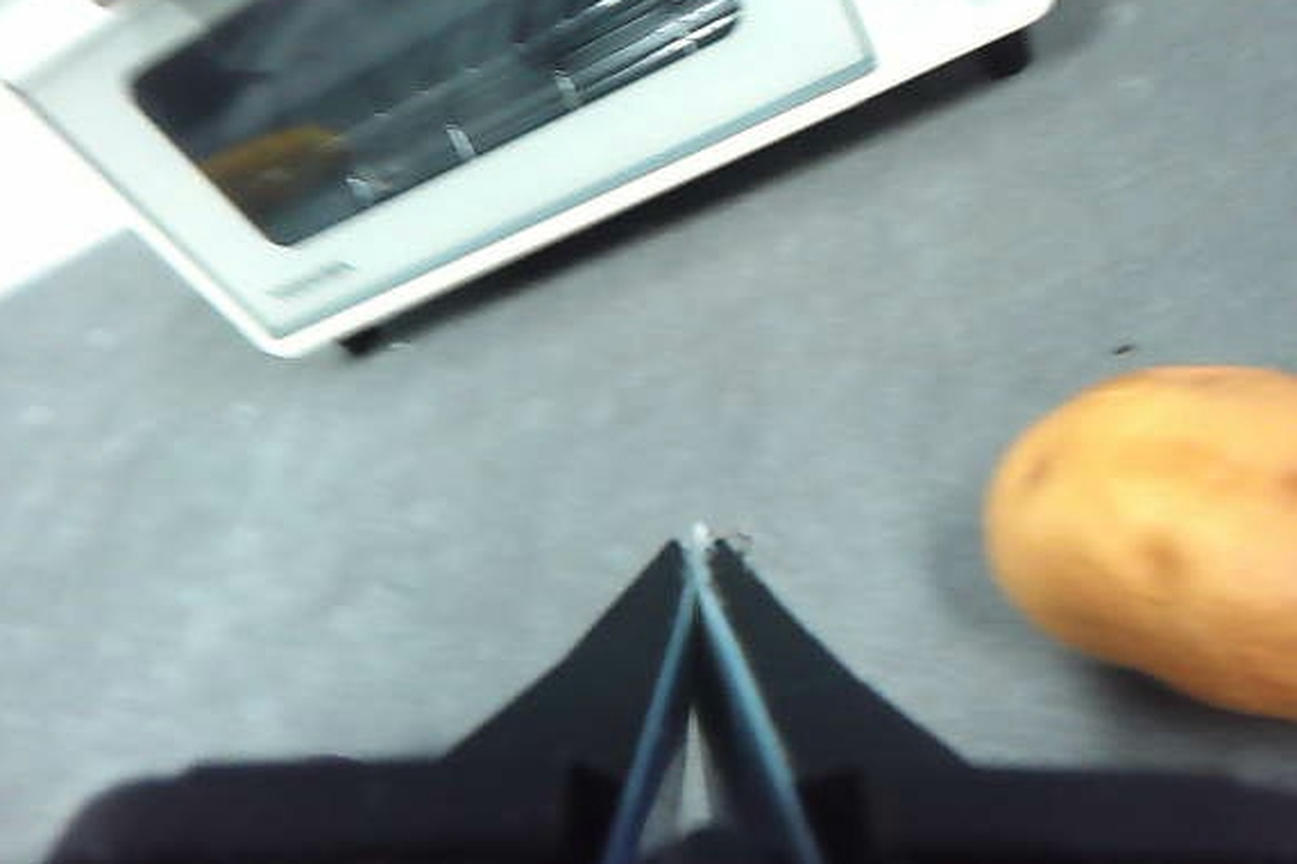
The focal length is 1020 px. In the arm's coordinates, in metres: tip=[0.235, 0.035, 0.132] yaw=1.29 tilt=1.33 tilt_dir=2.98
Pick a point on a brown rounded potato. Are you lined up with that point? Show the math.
Brown rounded potato: pixel (1198, 522)
Going straight down, the gripper lands: below the image
Offset right in the image ~ 0.065 m
Offset up in the image ~ 0.033 m
Image right, in the arm's axes = (cos(yaw), sin(yaw)) = (cos(1.29), sin(1.29)) = (0.277, 0.961)
Image up, in the arm's axes = (-sin(yaw), cos(yaw)) = (-0.961, 0.277)
Move = offset right * image right + offset up * image up = 0.065 * (0.277, 0.961) + 0.033 * (-0.961, 0.277) = (-0.014, 0.072) m
Target = tip + move = (0.235, 0.035) + (-0.014, 0.072) = (0.221, 0.107) m
Distance to move = sqrt((-0.014)**2 + 0.072**2) = 0.073 m
Lined up (within 0.02 m)? 0.073 >= 0.02, so no
